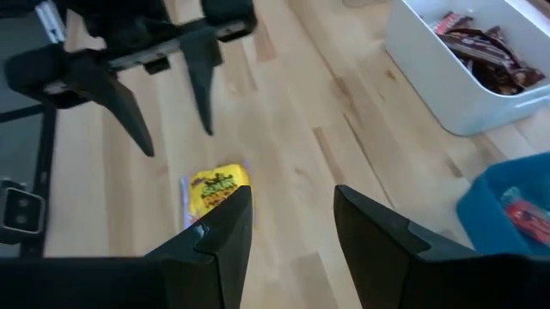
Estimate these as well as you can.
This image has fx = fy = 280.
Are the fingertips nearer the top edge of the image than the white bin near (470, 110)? No.
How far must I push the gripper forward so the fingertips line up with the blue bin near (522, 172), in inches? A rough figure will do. Roughly 6 in.
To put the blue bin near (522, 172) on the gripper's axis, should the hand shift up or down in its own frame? Go down.
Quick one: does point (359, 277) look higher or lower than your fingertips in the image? In the image, point (359, 277) appears lower than the fingertips.
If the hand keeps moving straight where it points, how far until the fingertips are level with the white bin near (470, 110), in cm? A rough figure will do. Close to 18 cm.
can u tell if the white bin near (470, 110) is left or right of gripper Right, as far as I can tell.
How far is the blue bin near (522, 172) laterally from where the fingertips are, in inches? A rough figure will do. Close to 9 in right.
